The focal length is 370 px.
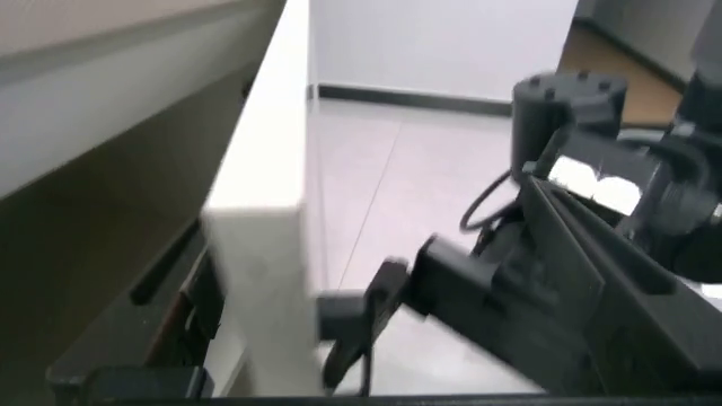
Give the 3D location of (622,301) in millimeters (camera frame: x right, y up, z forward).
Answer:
(55, -19, 77)

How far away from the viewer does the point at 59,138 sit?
7.11 inches

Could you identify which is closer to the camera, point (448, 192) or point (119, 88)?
point (119, 88)

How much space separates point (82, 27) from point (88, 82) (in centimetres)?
2.7

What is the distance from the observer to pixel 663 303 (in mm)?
73

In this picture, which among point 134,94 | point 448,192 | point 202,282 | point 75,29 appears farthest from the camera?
point 448,192

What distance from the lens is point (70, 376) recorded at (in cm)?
6.4

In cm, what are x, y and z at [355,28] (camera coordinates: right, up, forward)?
(-1.2, 73.7, 149.6)

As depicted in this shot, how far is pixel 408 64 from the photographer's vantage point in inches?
60.60

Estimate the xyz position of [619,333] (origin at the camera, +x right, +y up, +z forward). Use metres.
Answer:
(0.056, -0.026, 0.078)

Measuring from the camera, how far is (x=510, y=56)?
167.5 centimetres

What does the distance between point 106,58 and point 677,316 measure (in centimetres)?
25.3

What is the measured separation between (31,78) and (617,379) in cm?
23.3

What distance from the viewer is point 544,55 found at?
1.65 m

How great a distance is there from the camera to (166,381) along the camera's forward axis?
64 millimetres

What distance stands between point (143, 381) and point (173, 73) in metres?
0.25

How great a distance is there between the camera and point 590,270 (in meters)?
0.09

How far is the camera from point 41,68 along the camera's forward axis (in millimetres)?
161

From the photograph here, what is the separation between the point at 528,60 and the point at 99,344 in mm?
1935

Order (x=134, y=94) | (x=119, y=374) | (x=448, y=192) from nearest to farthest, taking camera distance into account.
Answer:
(x=119, y=374) < (x=134, y=94) < (x=448, y=192)

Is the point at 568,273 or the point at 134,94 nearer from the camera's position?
the point at 568,273

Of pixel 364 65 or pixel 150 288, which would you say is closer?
pixel 150 288

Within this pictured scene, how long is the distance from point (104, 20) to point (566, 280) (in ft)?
0.77
